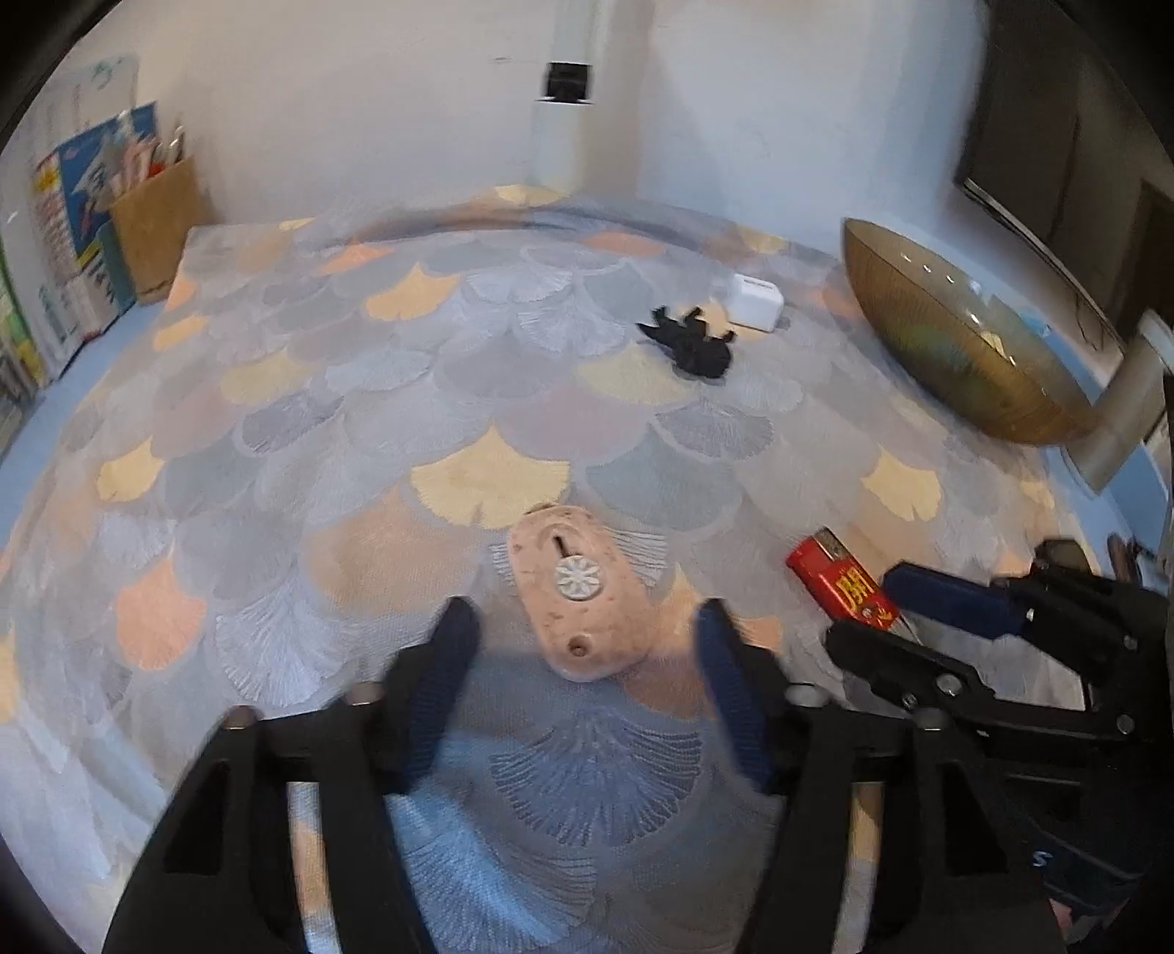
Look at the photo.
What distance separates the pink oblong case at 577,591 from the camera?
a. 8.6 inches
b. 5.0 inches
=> b
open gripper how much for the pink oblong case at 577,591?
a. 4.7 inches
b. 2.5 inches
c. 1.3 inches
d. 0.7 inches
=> c
